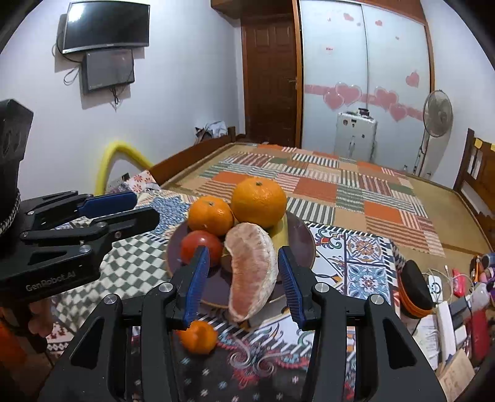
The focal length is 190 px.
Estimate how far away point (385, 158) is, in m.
1.595
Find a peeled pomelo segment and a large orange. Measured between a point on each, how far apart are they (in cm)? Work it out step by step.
Peeled pomelo segment: at (250, 246), depth: about 18.4 cm
Large orange: at (258, 201), depth: about 20.8 cm
Gap in the image plane: about 4.5 cm
Depth gap = 20.8 - 18.4 = 2.4 cm
Distance = sqrt(gap in the image plane^2 + depth gap^2) = sqrt(4.5^2 + 2.4^2) = 5.1 cm
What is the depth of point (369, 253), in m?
0.237
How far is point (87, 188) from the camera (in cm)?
96.7
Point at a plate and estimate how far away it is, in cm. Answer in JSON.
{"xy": [301, 242], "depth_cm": 24.3}
